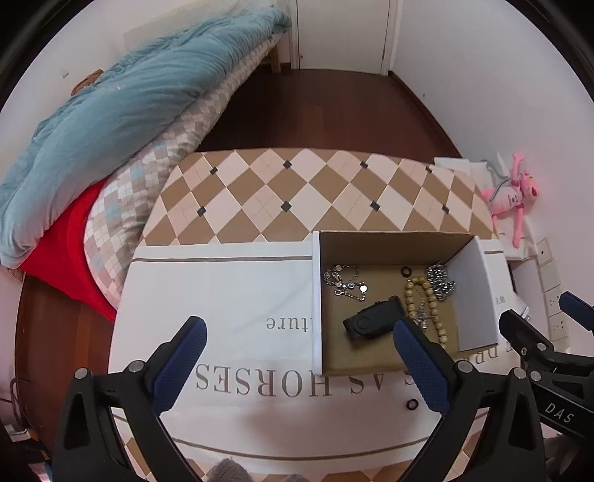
Operator: I'd like to know the distance between point x=200, y=257 and point x=358, y=384. Measure in inches. Just the number.
Robot: 9.3
Operator: Which one is deeper in the image, point x=173, y=296 or point x=358, y=384?
Robot: point x=173, y=296
Operator: What distance separates point x=409, y=297 from point x=254, y=441, in inches? Just the number.
Robot: 9.1
Operator: What's the distance from my viewpoint to point x=409, y=297, in inches? Just the number.
Robot: 9.2
Operator: Depth-wise, point x=200, y=257 or point x=441, y=106: which comes first?
Robot: point x=200, y=257
